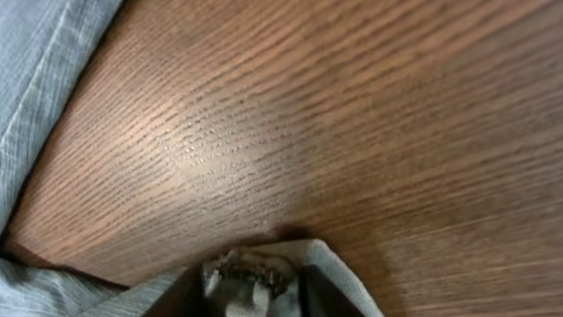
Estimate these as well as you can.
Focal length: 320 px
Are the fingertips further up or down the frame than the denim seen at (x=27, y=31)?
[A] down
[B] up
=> A
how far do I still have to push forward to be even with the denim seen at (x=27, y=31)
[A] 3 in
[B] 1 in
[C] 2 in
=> A
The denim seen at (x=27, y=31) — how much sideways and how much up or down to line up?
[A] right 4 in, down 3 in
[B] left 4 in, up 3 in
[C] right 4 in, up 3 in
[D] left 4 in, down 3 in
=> B
